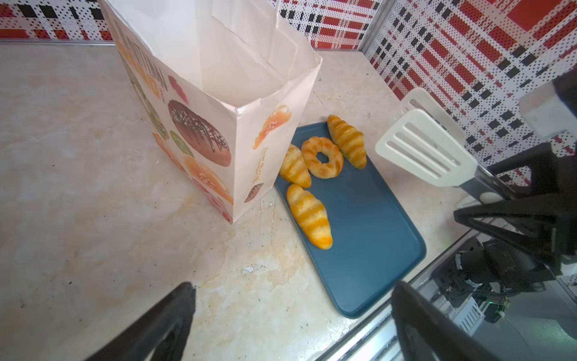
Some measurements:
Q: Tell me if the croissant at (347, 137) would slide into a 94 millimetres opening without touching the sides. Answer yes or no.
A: yes
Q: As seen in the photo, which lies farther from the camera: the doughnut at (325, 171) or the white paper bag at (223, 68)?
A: the doughnut
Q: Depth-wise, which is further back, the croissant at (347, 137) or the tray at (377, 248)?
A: the croissant
